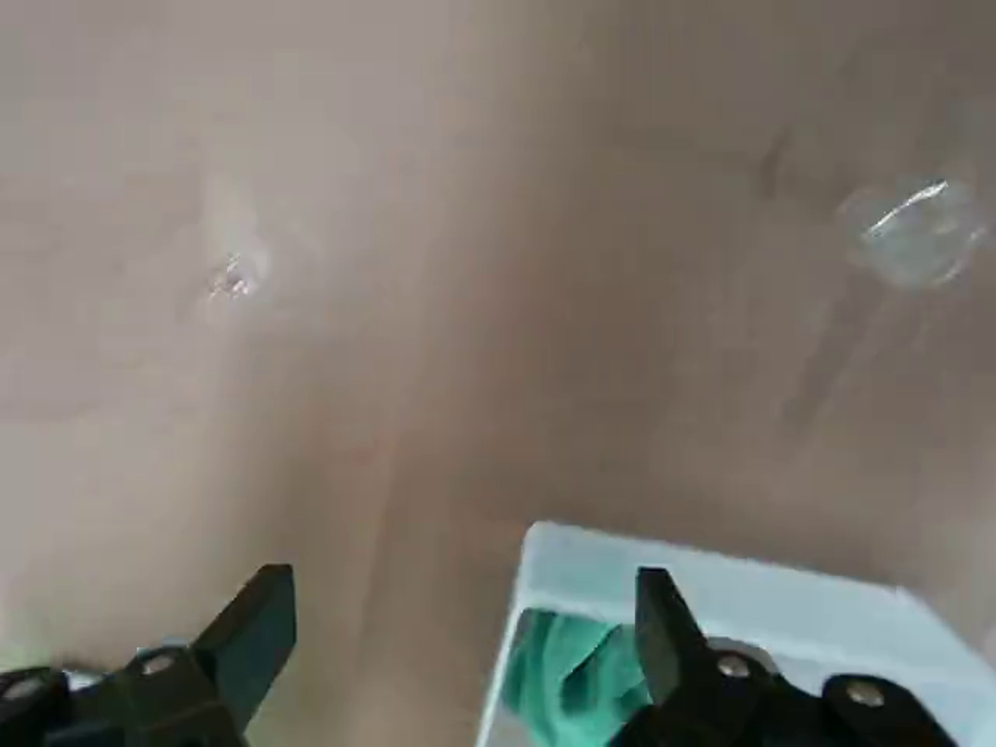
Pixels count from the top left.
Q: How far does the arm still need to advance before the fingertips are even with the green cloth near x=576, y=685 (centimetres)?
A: 27.0 centimetres
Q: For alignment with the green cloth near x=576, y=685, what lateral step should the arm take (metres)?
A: 0.060 metres right
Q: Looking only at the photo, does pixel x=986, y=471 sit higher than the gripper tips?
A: yes
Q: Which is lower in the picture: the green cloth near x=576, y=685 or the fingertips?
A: the green cloth near x=576, y=685
